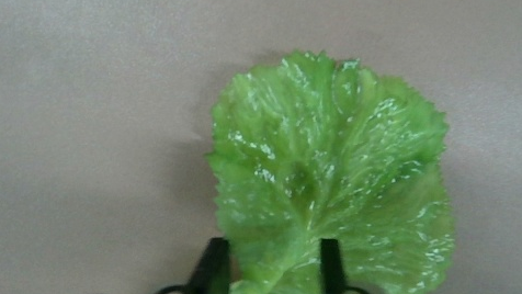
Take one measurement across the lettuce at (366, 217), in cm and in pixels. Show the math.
Actual span ≈ 10.6 cm
Opposite edges: (216, 212), (453, 220)
Span in the image = √((453 - 216)² + (220 - 212)²) = 237 px
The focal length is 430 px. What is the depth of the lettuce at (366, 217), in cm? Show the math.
Distance from the camera = focal length · actual span / span in the image = 430 · 10.6 / 237 = 19.2 cm
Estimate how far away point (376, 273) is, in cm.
18.8
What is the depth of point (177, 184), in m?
0.190
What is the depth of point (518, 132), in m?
0.211
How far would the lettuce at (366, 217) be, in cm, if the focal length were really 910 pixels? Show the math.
Distance from the camera = focal length · actual span / span in the image = 910 · 10.6 / 237 = 40.7 cm
